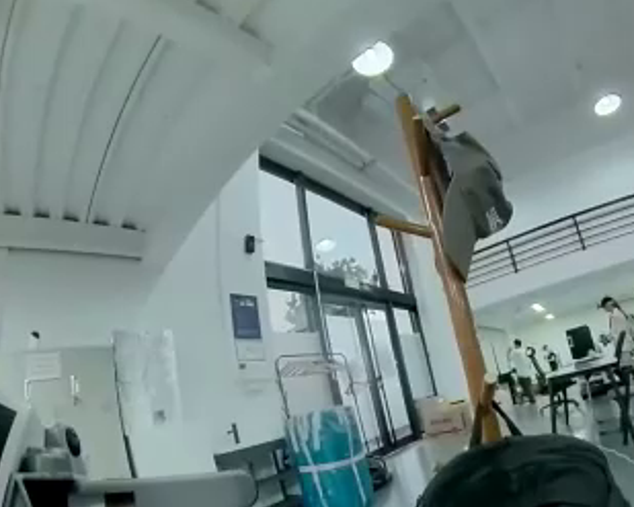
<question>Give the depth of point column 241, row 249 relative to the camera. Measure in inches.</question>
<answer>Maybe 139.7 inches.</answer>
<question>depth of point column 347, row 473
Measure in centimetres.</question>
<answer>It's 198.7 centimetres away.</answer>
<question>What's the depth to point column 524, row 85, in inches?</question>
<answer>Point column 524, row 85 sits about 161.9 inches away.</answer>
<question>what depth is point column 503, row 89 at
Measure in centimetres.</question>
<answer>Maybe 426.2 centimetres.</answer>
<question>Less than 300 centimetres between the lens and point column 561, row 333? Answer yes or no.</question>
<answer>No.</answer>
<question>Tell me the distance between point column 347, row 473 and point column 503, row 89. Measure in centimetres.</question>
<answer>Straight line: 545.9 centimetres.</answer>
